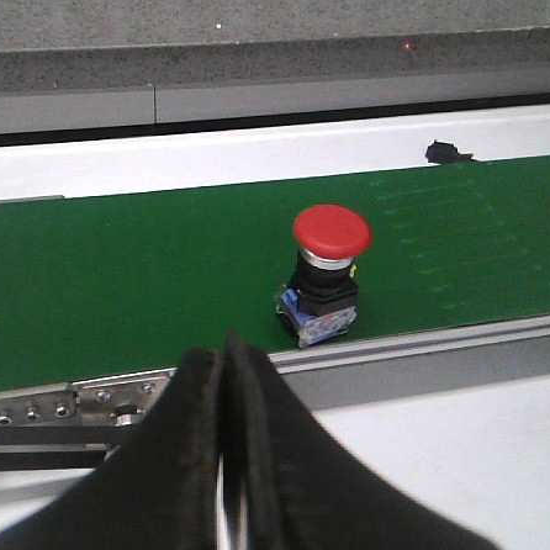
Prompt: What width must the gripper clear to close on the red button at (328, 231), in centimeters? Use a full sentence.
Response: To grasp the red button at (328, 231), the gripper must open about 3.8 cm.

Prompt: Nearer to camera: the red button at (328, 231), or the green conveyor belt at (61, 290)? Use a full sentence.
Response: Of the two, the red button at (328, 231) and the green conveyor belt at (61, 290), the one nearest the camera is the red button.

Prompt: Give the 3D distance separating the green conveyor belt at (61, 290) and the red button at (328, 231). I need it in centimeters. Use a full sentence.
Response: The direct distance between the green conveyor belt at (61, 290) and the red button at (328, 231) works out to 16.5 cm.

